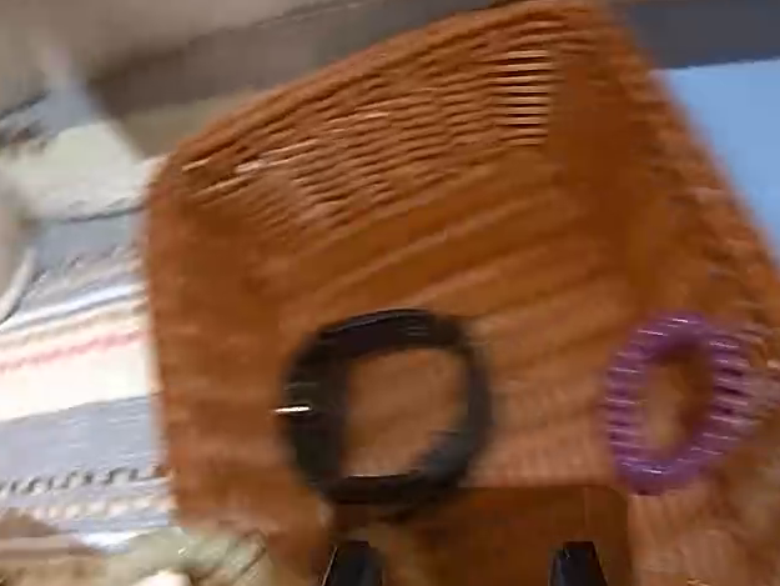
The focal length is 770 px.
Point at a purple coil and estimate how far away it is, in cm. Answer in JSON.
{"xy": [672, 334], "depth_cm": 23.2}
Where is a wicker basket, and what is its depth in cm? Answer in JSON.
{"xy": [498, 170], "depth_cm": 31.1}
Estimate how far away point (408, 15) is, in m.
0.35
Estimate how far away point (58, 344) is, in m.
0.35
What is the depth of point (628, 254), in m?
0.27
